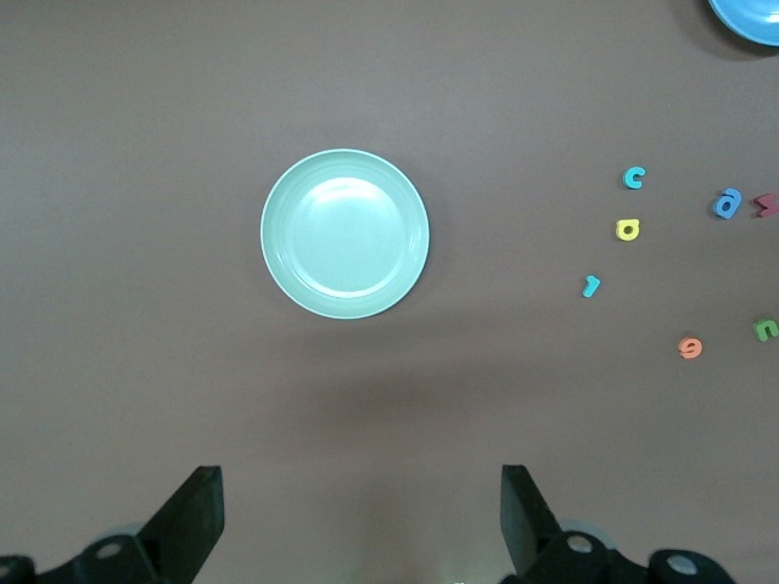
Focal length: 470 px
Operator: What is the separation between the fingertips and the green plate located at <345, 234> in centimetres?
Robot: 42.8cm
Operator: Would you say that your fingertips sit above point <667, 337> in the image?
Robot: no
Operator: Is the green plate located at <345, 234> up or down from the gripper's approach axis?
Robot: up
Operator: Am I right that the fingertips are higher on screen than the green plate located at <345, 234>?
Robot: no
